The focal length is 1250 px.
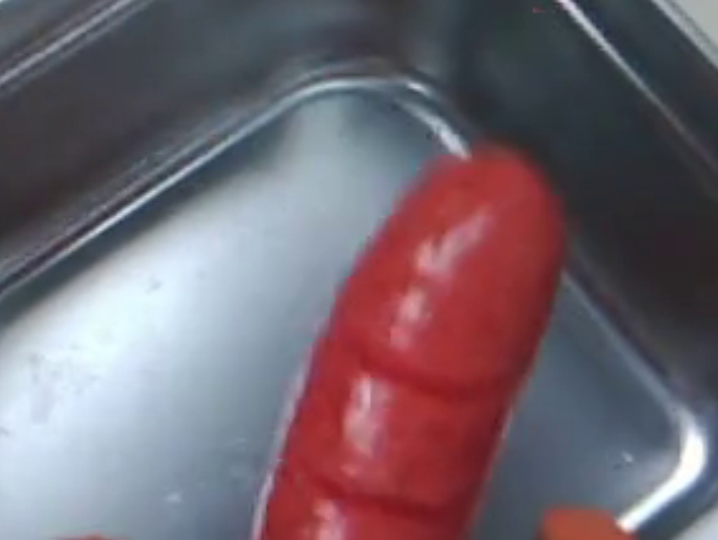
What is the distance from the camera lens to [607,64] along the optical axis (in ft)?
0.675

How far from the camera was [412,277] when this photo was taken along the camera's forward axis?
0.502 ft

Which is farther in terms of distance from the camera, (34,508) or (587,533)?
(34,508)

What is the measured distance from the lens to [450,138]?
0.764 ft

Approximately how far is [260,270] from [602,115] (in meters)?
0.066

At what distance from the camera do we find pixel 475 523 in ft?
0.707

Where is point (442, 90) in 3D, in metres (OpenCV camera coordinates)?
(0.015, -0.033, 0.233)

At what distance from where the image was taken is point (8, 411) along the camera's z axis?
21.8 cm

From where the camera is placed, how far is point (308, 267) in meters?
0.226

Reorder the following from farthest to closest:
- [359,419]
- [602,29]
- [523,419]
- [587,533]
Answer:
[523,419] → [602,29] → [359,419] → [587,533]

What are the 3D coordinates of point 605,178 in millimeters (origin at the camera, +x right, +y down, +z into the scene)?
(43, -16, 220)

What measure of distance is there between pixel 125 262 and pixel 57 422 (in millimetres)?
31

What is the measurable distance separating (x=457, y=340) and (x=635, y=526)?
0.083 meters

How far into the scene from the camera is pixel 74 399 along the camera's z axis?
21.8 centimetres

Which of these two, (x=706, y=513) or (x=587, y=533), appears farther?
(x=706, y=513)

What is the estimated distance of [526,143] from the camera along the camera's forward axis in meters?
0.228

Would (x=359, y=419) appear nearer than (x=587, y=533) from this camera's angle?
No

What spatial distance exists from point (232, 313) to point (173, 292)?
0.011 meters

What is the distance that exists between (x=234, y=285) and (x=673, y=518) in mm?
86

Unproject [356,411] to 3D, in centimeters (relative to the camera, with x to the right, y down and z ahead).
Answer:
(0.0, 1.7, 14.8)

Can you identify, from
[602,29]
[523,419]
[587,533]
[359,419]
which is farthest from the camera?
[523,419]

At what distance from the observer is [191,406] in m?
0.218

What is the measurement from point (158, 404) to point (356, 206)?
0.166 feet
